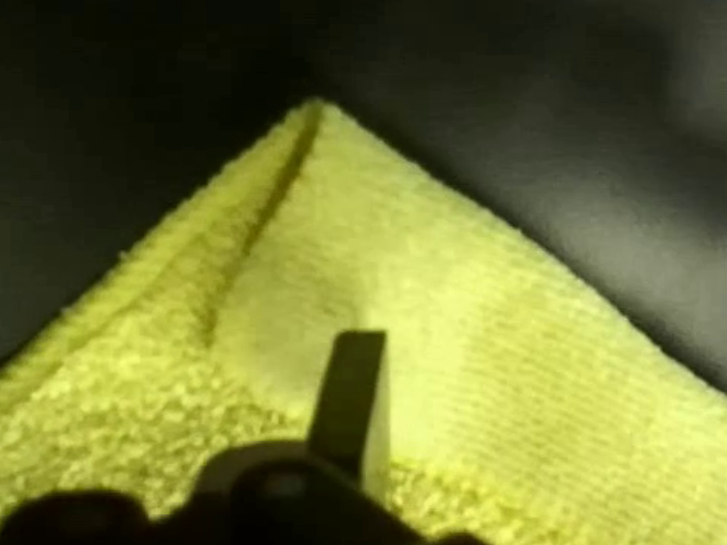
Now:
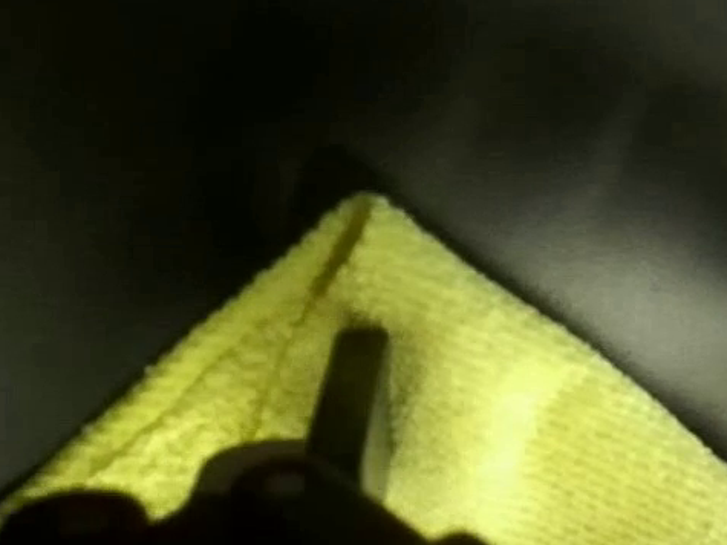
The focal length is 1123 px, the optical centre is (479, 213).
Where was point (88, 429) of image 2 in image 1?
[66, 311]
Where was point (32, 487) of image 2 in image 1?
[13, 366]
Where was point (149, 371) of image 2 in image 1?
[123, 256]
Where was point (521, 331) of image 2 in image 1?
[468, 239]
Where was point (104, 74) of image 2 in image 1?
out of view
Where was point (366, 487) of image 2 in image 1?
on the gripper
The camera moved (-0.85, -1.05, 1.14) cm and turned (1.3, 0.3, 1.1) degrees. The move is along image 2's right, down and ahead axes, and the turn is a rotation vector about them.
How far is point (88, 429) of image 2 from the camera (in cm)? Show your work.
In image 1: (66, 311)
Lens distortion: small
With the camera's turn undone = (66, 311) rotated by (-1.3, -0.3, -1.1) degrees = (61, 345)
Disparity in y = 345 - 429 = -84 px
Pixels from centre = 345 - 213 = 132 px
Depth = (focal length · move down - pixels from centre · move ahead) / disparity = (1123 · (-1.05) - 132 · 1.14) / (-84) = (-1179.15 - 150.48) / (-84) = -1329.63 / (-84) = 15.8 cm
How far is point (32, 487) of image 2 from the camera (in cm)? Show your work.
In image 1: (13, 366)
Lens distortion: small
With the camera's turn undone = (13, 366) rotated by (-1.3, -0.3, -1.1) degrees = (8, 401)
Disparity in y = 401 - 487 = -86 px
Pixels from centre = 401 - 213 = 188 px
Depth = (focal length · move down - pixels from centre · move ahead) / disparity = (1123 · (-1.05) - 188 · 1.14) / (-86) = (-1179.15 - 214.32) / (-86) = -1393.47 / (-86) = 16.2 cm
